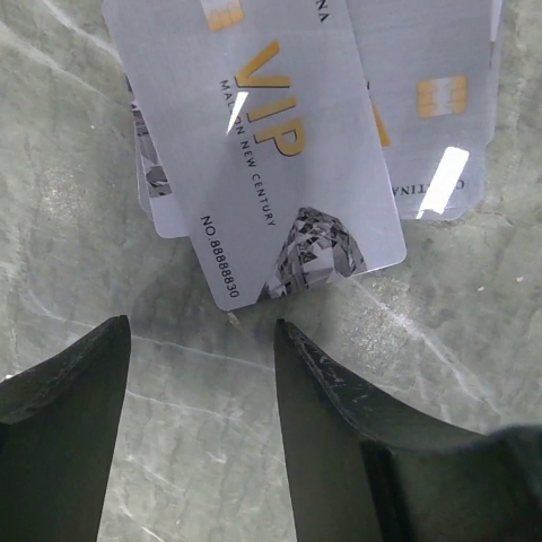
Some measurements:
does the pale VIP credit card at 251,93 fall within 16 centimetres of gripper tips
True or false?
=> true
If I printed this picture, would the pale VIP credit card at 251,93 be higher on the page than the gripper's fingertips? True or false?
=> true
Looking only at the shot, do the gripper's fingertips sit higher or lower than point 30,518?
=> higher
